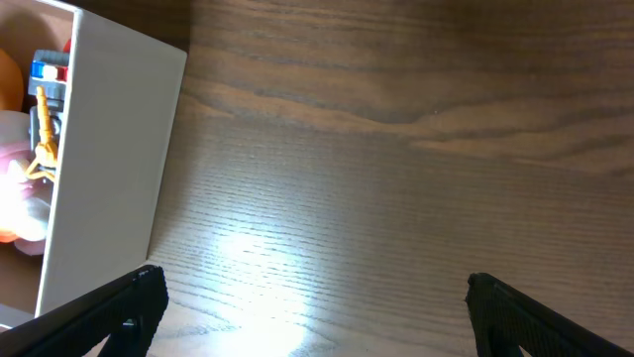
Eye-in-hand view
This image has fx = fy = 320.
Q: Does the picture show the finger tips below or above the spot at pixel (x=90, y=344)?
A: above
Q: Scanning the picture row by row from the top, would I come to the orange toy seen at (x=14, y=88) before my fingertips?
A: yes
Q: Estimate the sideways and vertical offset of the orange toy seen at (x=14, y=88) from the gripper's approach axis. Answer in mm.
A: 233 left, then 31 up
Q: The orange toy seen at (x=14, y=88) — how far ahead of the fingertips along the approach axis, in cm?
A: 17.9
